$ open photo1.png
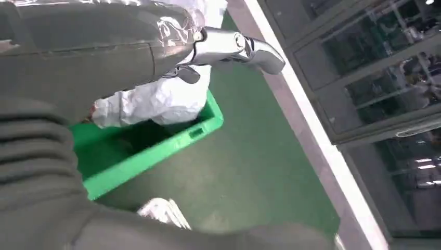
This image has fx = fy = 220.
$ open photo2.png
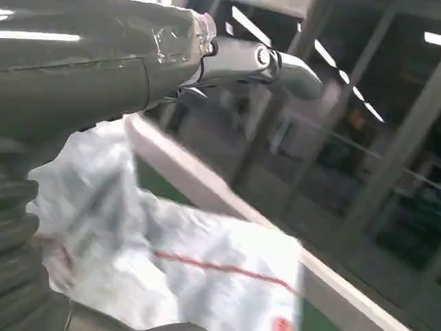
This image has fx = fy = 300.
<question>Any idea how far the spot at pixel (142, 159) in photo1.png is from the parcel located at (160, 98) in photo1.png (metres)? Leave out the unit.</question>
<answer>0.07</answer>
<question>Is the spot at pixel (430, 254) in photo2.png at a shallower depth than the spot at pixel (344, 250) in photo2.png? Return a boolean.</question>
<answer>True</answer>
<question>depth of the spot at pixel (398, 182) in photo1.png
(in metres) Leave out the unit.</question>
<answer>2.27</answer>
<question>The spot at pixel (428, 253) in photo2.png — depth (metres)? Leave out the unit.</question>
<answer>2.01</answer>
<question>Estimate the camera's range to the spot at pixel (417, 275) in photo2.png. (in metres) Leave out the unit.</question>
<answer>2.04</answer>
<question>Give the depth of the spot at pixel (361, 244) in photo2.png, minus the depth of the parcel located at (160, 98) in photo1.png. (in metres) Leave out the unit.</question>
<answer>2.04</answer>
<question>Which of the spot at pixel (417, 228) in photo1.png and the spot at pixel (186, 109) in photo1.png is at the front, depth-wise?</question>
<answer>spot at pixel (186, 109) in photo1.png</answer>
